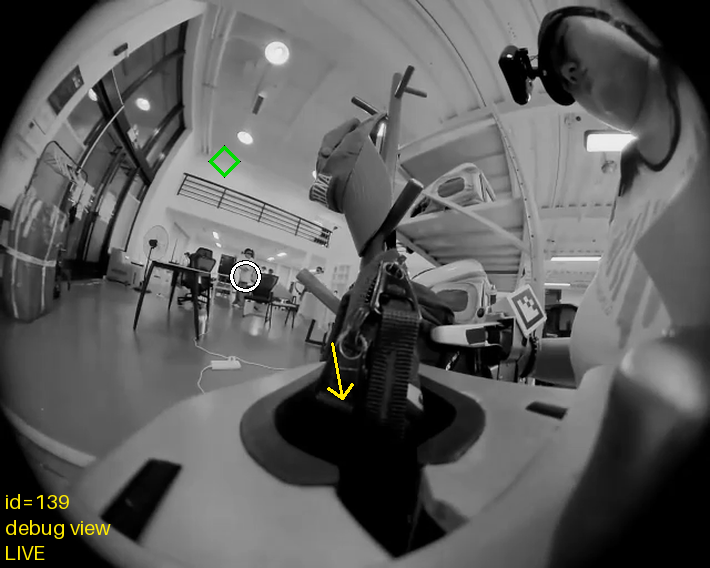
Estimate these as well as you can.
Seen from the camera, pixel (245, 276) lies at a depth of 3.5 m.
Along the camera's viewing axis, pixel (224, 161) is 3.9 m out.
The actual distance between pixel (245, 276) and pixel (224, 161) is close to 4.3 m.
